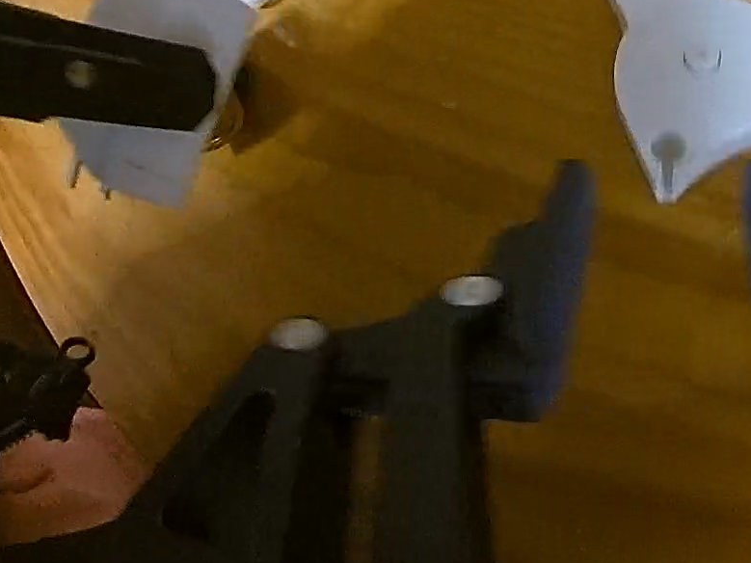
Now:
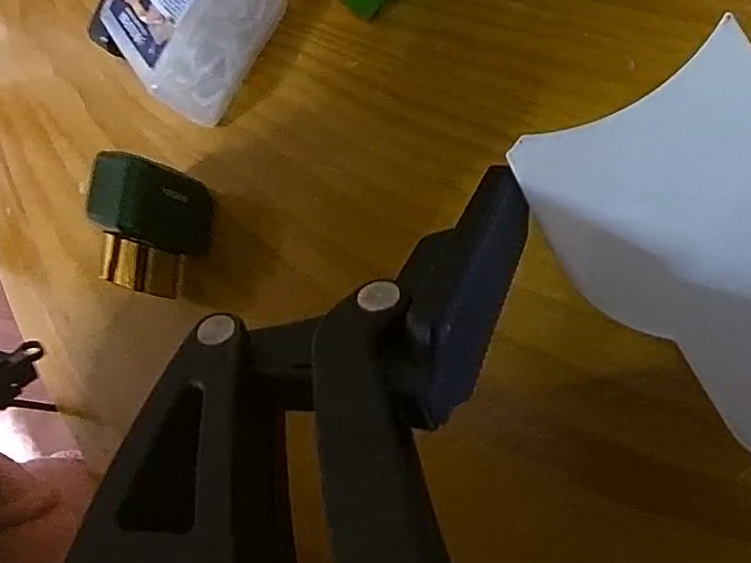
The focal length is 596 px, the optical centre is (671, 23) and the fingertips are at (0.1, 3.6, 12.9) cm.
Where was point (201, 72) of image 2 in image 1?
out of view
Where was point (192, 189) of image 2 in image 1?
[243, 52]
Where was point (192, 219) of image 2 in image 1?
[241, 77]
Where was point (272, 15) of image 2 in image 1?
out of view
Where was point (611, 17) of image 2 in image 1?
out of view
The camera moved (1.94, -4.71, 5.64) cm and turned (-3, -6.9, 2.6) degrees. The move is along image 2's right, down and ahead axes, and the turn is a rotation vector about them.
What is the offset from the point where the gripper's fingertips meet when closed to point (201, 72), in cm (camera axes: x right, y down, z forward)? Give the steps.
Match in image 1: out of view, so can't triangulate
Estimated depth ~ 15.4 cm
Right of the camera ~ -15.9 cm
Down from the camera ~ 1.7 cm
Offset = (right, down, depth) - fingertips = (-15.9, 1.7, 15.4) - (0.1, 3.6, 12.9) = (-16.0, -1.9, 2.5) cm
Would closing now pinch that exact spot? no
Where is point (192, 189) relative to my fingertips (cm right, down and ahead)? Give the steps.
Match in image 1: (243, 52)
Lens distortion: too large to triangulate
Estimated depth ~ 14.2 cm
Right of the camera ~ -15.7 cm
Down from the camera ~ 5.4 cm
Offset = (right, down, depth) - fingertips = (-15.7, 5.4, 14.2) - (0.1, 3.6, 12.9) = (-15.8, 1.8, 1.3) cm
Would closing now pinch that exact spot? no
